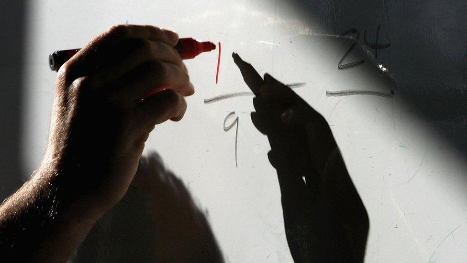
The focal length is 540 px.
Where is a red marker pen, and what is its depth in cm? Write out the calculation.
Pixel: (181, 47)
Endpoints: (49, 59), (215, 46)
Apparent size = sqrt((215 - 49)^2 + (59 - 46)^2) = 167 px
Actual size ≈ 11.5 cm
Depth = focal length * actual size / apparent size = 540 * 11.5 / 167 = 37.2 cm
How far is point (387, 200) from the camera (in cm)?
31.4
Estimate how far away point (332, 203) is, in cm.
33.1
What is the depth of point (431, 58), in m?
0.30
